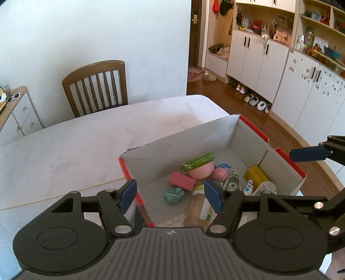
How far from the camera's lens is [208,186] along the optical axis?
125 millimetres

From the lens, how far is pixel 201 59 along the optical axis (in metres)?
2.748

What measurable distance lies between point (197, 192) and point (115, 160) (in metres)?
0.217

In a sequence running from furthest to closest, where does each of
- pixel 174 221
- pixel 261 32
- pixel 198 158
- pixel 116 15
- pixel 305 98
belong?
pixel 261 32 > pixel 305 98 > pixel 116 15 > pixel 198 158 > pixel 174 221

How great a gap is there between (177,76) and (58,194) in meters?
1.224

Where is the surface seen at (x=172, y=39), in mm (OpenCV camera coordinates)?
(11, -776, 1015)

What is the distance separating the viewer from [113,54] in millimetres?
933

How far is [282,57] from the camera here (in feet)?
4.339

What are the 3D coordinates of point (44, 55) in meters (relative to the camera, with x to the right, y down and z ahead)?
(-0.825, -0.583, 0.692)

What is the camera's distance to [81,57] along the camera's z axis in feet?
2.755

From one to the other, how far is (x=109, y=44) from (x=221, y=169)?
3.389ft

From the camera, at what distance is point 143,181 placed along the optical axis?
322mm

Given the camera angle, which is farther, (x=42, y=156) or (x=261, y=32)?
(x=261, y=32)

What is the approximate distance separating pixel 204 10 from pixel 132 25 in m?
2.125

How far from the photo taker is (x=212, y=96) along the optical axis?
2.164 m

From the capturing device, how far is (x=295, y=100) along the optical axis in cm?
138.8

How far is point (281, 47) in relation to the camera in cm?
127.5

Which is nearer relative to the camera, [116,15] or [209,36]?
[116,15]

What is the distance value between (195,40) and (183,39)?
74.55 inches

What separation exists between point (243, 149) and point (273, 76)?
1.825 m

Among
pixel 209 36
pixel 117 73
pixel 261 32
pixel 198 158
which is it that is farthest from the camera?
pixel 209 36

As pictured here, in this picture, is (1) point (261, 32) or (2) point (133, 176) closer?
(2) point (133, 176)

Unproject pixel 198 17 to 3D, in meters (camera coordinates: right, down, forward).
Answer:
(0.500, -2.276, 2.199)
